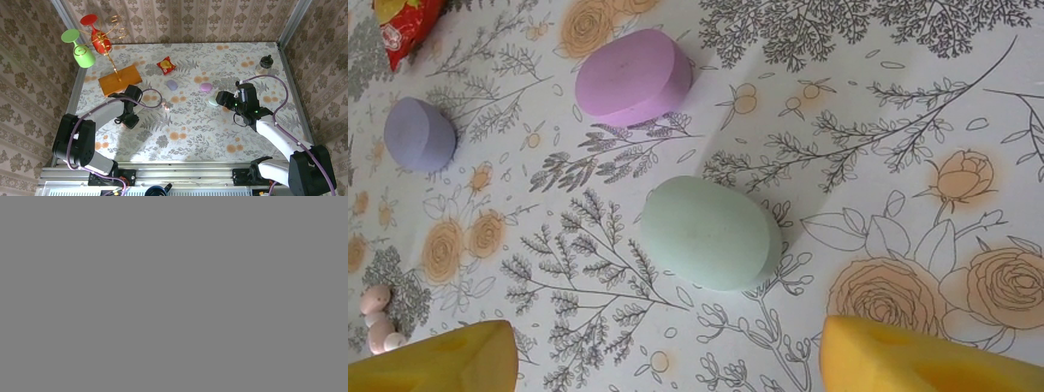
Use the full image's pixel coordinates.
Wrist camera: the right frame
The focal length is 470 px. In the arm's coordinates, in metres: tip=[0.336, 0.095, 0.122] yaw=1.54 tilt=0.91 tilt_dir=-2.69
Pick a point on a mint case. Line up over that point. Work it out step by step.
Mint case: pixel (710, 233)
Going straight down, the gripper lands at: (808, 331)
Error right in the picture ≈ -0.026 m
Error up in the picture ≈ 0.037 m
Picture right, in the arm's axes = (cos(yaw), sin(yaw)) = (cos(1.54), sin(1.54)) = (0.031, 1.000)
Picture up, in the arm's axes = (-sin(yaw), cos(yaw)) = (-1.000, 0.031)
Move = error right · picture right + error up · picture up = -0.026 · (0.031, 1.000) + 0.037 · (-1.000, 0.031) = (-0.038, -0.025) m
Target = tip + move = (0.336, 0.095) + (-0.038, -0.025) = (0.298, 0.070) m
Distance to move = √((-0.038)² + (-0.025)²) = 0.045 m
Lined up before the move (within 0.02 m)? 0.045 ≥ 0.02, so no
